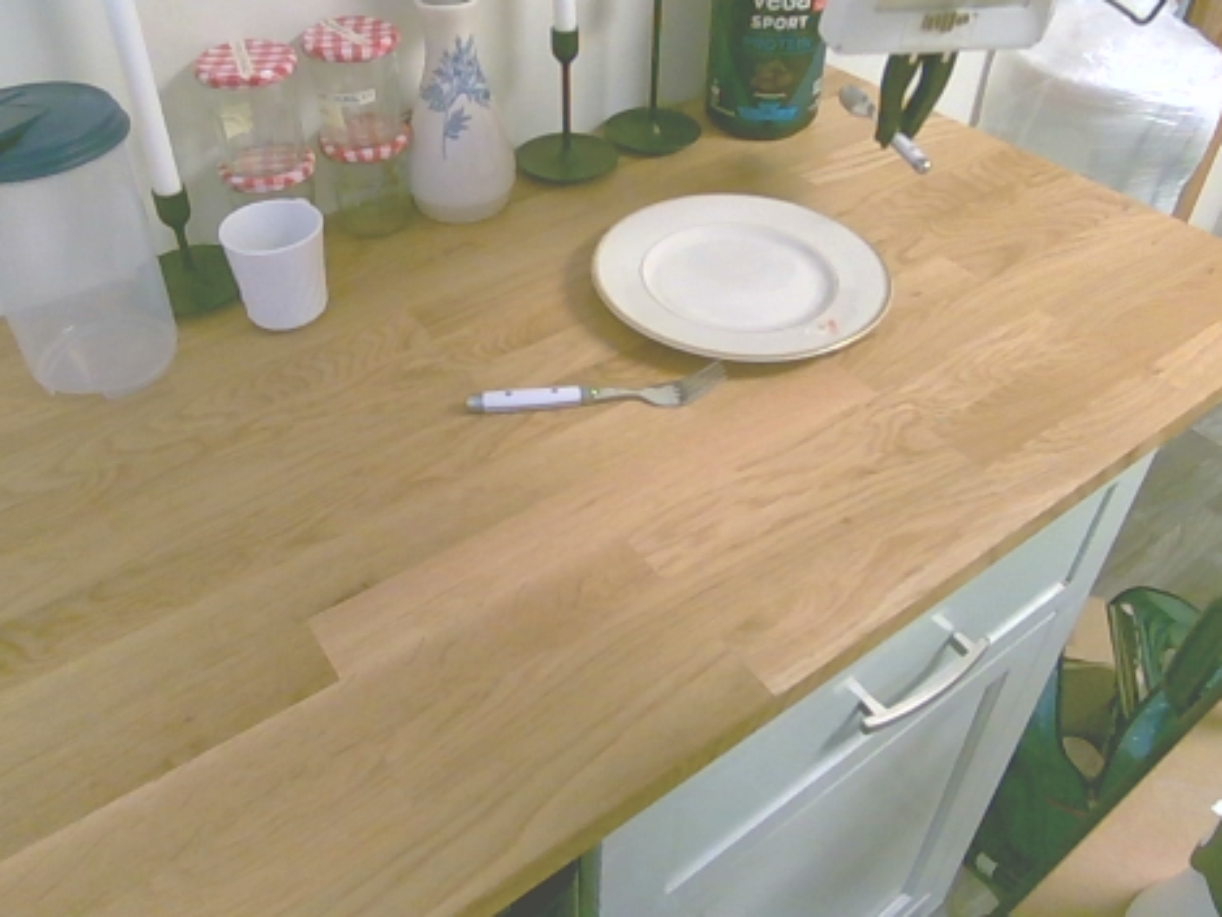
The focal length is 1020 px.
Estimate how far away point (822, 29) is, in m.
0.839
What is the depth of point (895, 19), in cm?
82.7
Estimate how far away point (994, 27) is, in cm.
85.0
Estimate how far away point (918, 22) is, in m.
0.833
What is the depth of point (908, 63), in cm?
86.7
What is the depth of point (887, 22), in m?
0.827
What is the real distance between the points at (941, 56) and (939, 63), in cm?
0.7
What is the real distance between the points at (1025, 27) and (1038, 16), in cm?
1.2
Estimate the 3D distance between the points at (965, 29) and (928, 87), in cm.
5.8
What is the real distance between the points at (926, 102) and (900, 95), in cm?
2.9
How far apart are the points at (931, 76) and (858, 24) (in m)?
0.102
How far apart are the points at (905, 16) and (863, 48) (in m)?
0.039
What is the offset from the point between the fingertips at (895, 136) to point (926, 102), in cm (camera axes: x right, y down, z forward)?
1.6, -2.4, -3.3
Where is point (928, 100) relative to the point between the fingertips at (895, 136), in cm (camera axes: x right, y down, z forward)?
1.8, -2.6, -3.5
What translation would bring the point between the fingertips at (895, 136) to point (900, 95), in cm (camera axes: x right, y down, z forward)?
-1.1, -2.8, -4.4
